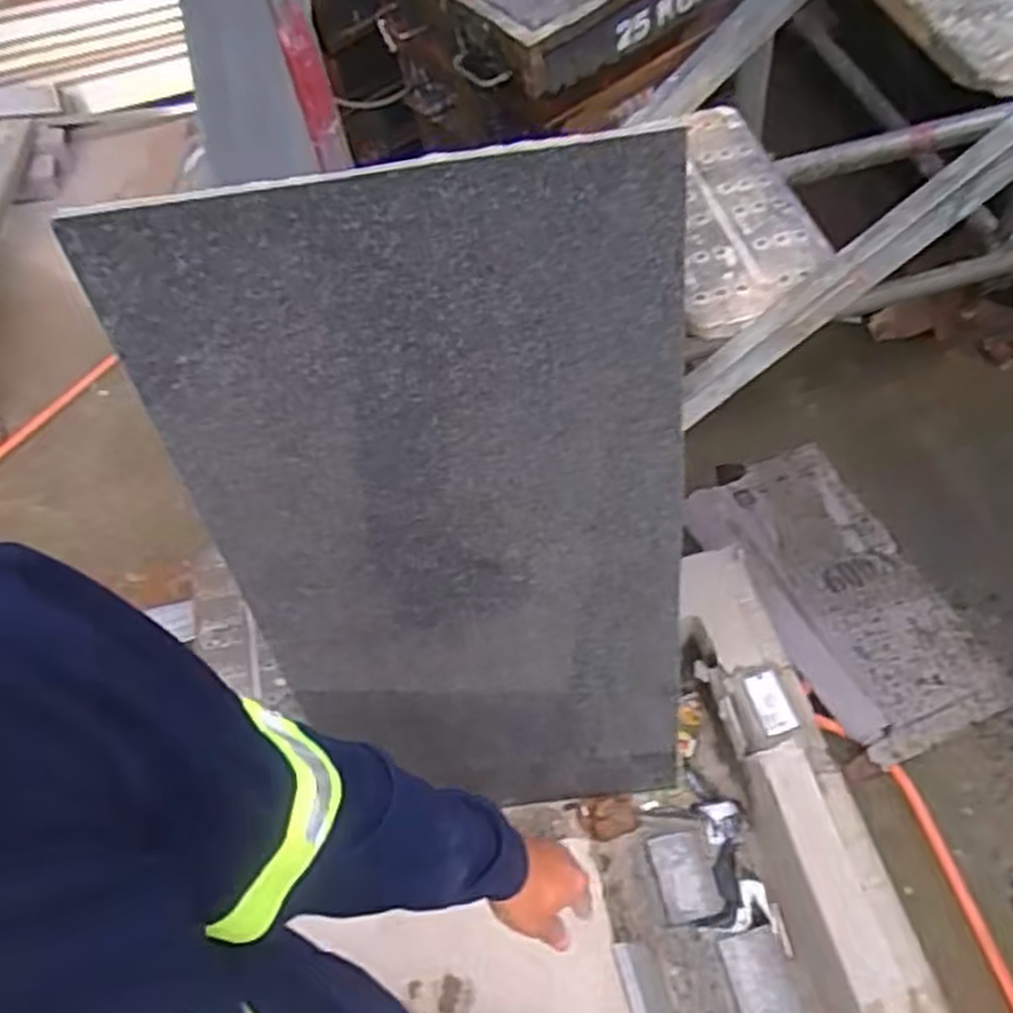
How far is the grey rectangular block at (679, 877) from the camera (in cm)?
148.9
